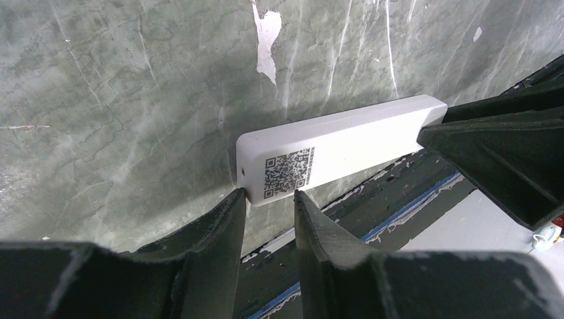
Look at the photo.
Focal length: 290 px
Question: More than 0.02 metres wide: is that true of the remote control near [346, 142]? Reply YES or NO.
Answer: YES

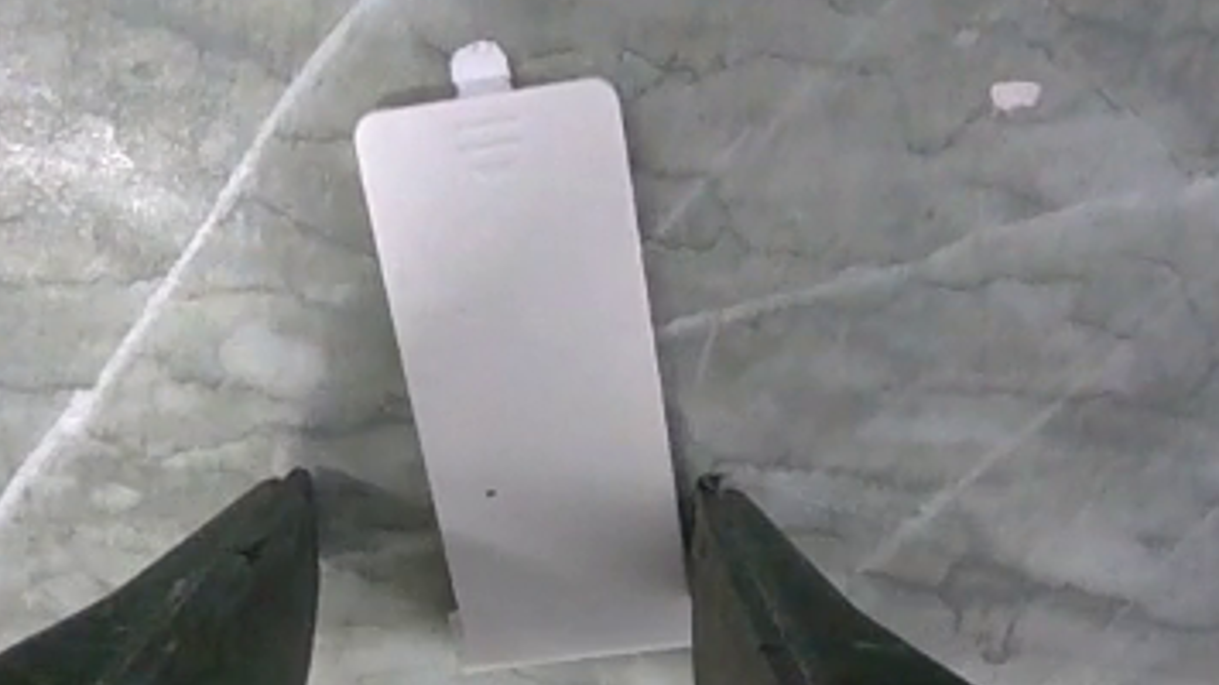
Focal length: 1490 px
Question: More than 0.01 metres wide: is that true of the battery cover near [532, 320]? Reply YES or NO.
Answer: YES

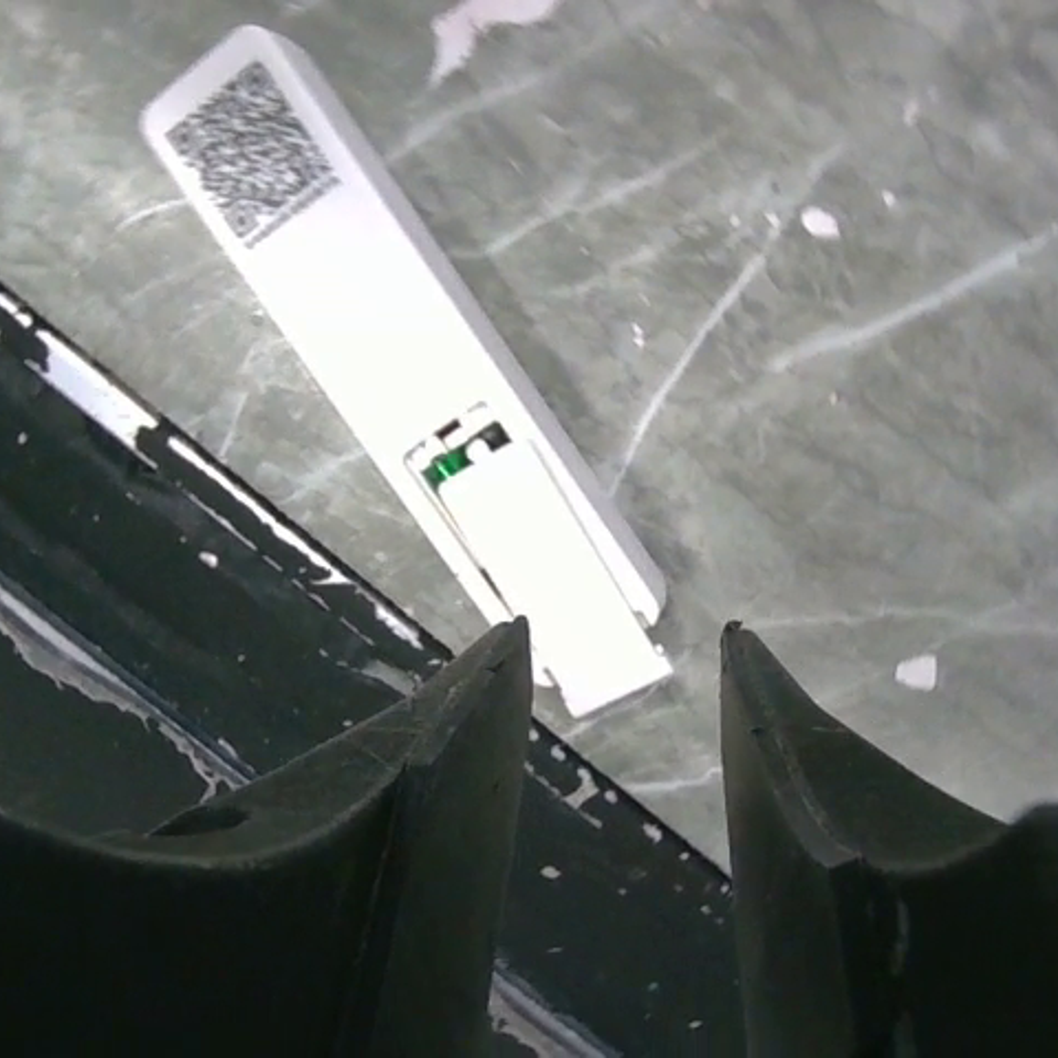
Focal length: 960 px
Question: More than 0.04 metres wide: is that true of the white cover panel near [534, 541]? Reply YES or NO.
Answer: NO

